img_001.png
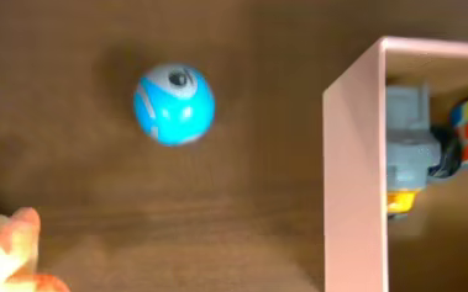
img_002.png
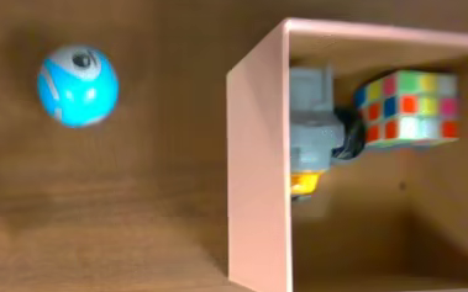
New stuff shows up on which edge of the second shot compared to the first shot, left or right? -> right
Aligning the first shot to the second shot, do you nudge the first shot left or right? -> left
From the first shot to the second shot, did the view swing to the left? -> no
